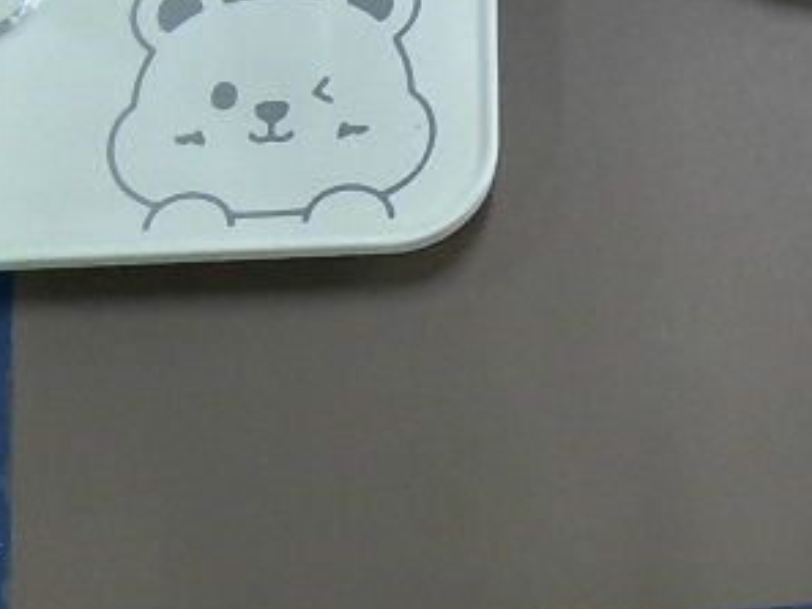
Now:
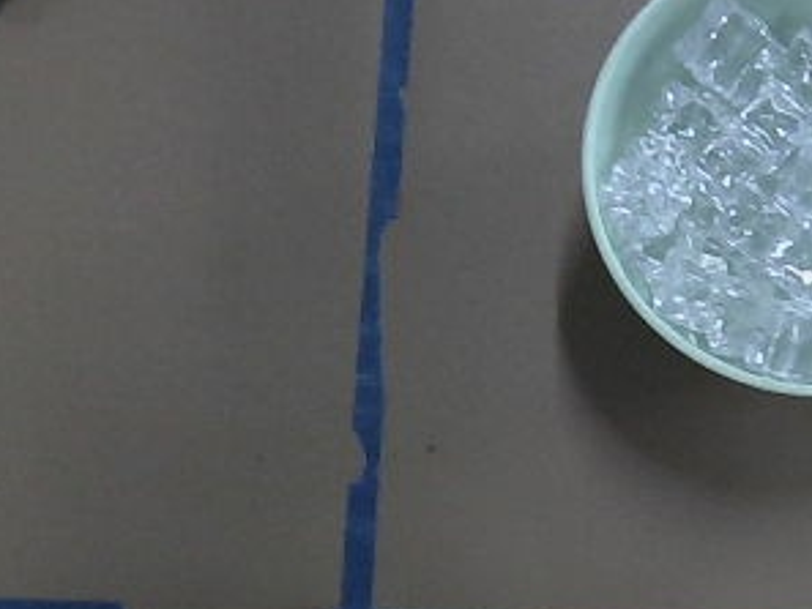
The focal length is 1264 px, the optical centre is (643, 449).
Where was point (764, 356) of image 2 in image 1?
out of view
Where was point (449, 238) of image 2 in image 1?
out of view
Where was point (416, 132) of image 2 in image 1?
out of view
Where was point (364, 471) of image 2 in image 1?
out of view
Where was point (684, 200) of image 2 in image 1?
out of view
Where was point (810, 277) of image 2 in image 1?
out of view
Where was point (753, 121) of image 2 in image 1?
out of view
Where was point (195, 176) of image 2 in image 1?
out of view
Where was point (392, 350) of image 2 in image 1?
out of view
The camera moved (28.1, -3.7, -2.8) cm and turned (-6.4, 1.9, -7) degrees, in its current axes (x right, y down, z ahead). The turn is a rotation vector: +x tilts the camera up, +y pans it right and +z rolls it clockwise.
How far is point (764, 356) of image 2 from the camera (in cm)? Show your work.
Same point in image 1: out of view, so can't triangulate
Depth by eye ≈ 37.5 cm
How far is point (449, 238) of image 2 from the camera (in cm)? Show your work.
Same point in image 1: out of view, so can't triangulate
Depth by eye ≈ 41.4 cm
